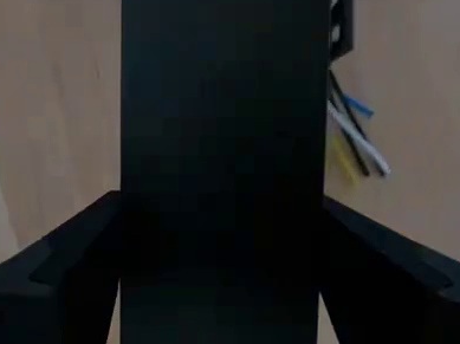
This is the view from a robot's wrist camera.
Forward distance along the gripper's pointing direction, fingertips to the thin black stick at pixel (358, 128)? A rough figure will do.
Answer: Still 0.07 m.
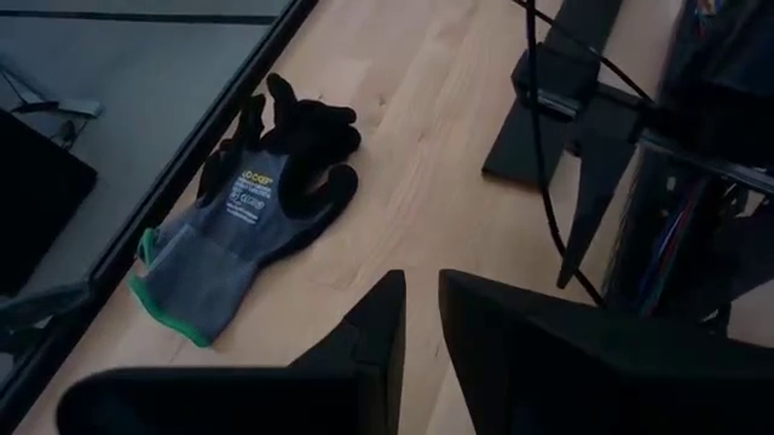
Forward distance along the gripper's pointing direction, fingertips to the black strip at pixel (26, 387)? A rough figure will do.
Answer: Still 0.14 m.
